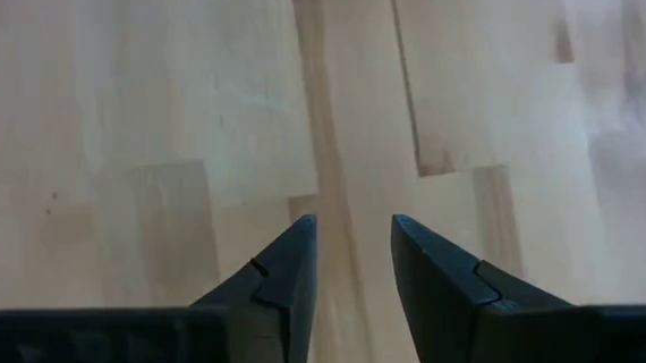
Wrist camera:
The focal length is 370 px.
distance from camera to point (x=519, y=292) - 65 mm
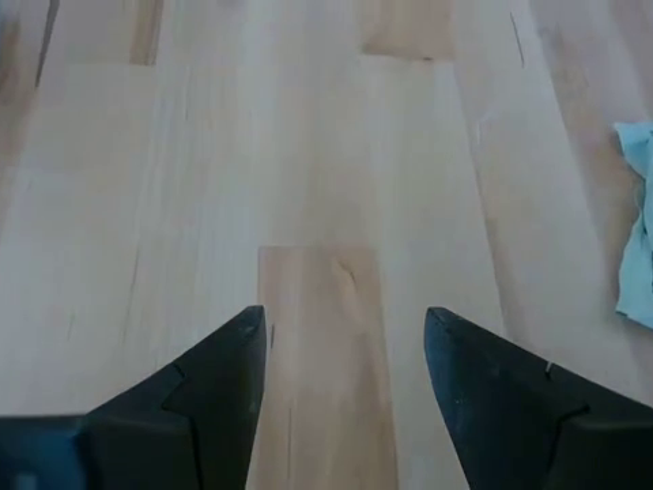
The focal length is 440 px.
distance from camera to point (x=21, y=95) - 164 mm
